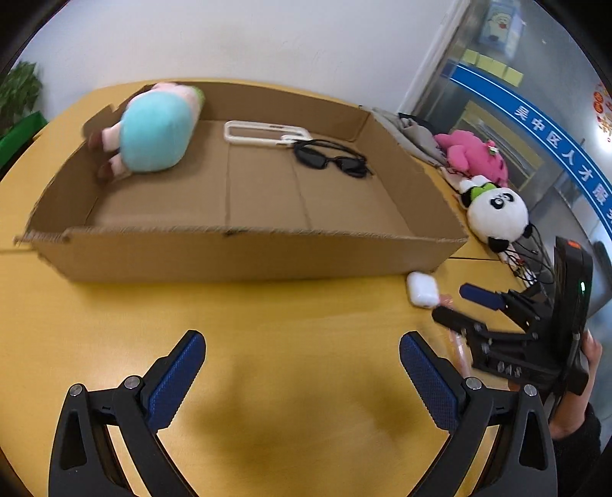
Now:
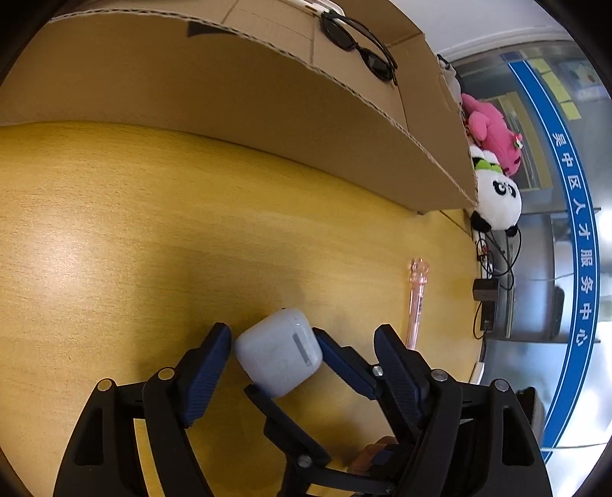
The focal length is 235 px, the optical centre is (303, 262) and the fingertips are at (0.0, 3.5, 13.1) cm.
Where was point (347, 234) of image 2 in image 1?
[375, 315]
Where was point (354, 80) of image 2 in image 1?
[338, 193]
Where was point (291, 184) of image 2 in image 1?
[319, 296]
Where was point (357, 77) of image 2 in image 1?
[339, 189]
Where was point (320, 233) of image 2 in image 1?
[353, 321]
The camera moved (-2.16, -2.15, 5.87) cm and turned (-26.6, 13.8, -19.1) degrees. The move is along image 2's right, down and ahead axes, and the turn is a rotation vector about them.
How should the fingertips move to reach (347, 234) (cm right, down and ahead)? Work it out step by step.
Same point in image 1: (375, 315)
Lens distortion: too large to triangulate
Estimated depth ≈ 18.2 cm
Right of the camera ≈ 3.5 cm
Down from the camera ≈ -2.3 cm
Offset = (right, down, depth) - fingertips = (3.5, -2.3, 18.2) - (0.0, 3.5, 13.1) = (3.5, -5.8, 5.1) cm
If I closed now, would that point be between the fingertips? no
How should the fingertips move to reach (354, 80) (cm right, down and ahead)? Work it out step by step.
Same point in image 1: (338, 193)
Lens distortion: too large to triangulate
Estimated depth ≈ 19.7 cm
Right of the camera ≈ 5.6 cm
Down from the camera ≈ -20.2 cm
Offset = (right, down, depth) - fingertips = (5.6, -20.2, 19.7) - (0.0, 3.5, 13.1) = (5.6, -23.7, 6.6) cm
If I closed now, would that point be between the fingertips? no
